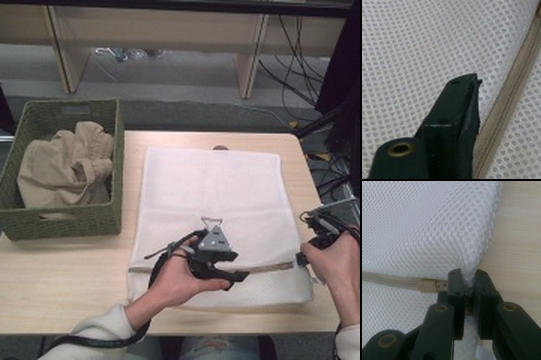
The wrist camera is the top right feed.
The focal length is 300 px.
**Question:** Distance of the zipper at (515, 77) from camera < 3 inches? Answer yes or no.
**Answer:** No.

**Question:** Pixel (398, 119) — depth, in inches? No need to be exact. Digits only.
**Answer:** 8

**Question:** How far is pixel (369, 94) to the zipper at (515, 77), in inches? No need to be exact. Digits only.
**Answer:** 4

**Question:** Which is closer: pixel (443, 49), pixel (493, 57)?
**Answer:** pixel (493, 57)

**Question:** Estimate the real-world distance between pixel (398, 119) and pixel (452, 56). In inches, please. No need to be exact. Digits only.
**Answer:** 2

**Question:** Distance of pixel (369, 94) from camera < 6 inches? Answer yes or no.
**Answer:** No.

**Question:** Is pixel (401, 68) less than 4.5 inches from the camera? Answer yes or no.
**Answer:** No.

